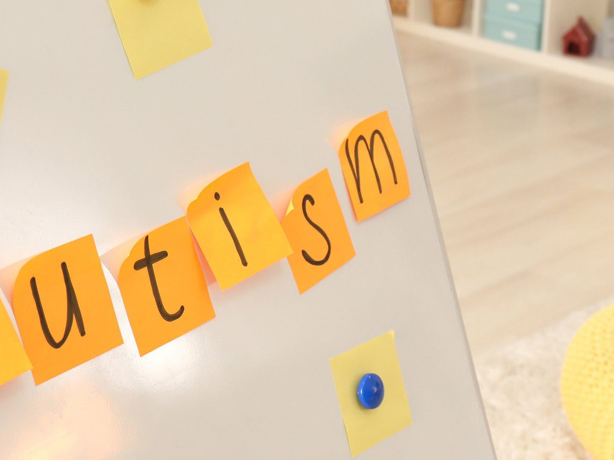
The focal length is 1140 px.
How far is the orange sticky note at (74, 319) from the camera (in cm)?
61.9
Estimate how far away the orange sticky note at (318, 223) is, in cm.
76.6
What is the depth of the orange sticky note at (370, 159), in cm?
81.1
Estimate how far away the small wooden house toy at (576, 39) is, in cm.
406.2
